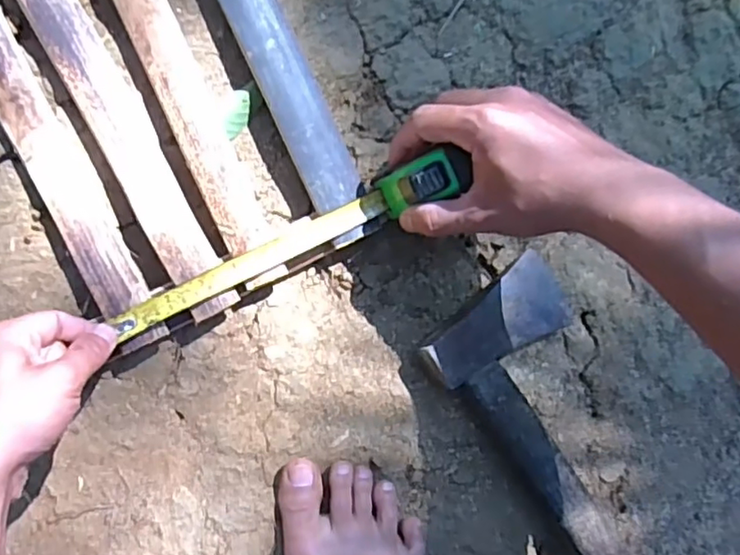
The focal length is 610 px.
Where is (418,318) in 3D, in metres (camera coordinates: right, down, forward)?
(0.035, 0.033, 0.484)

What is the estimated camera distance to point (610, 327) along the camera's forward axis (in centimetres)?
52.5

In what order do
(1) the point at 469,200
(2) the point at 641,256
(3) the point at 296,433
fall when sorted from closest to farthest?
1. (2) the point at 641,256
2. (1) the point at 469,200
3. (3) the point at 296,433

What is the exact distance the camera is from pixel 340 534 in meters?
0.432

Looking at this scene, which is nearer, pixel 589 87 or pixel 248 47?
pixel 248 47

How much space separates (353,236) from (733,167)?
0.339m

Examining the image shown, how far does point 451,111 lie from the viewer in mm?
390

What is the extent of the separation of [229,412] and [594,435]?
0.306m

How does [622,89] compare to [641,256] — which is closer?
[641,256]

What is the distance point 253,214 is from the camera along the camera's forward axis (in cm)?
43.1

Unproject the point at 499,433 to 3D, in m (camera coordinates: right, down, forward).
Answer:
(0.096, 0.121, 0.473)

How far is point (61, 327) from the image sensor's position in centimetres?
37.5

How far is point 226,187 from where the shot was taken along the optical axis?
42.1 cm

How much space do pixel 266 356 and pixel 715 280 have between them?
281 millimetres

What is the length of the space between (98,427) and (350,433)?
0.618 feet

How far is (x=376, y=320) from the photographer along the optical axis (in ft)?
1.561

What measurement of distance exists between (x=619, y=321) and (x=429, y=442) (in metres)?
0.188

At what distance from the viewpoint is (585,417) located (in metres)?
0.526

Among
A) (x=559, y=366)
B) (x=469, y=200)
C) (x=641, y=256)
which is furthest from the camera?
(x=559, y=366)

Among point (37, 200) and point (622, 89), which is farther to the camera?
point (622, 89)

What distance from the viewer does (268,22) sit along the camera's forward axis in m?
0.435

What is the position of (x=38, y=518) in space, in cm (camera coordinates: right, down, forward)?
(-24.3, 17.7, 40.8)

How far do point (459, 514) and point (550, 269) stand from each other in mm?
207
